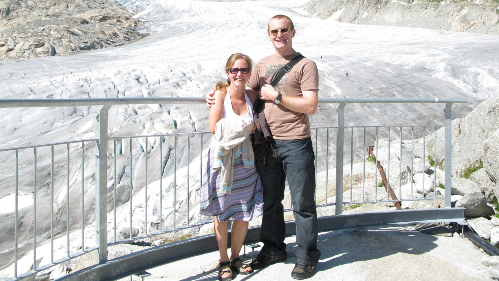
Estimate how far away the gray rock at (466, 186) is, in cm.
475.8
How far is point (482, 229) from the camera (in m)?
3.891
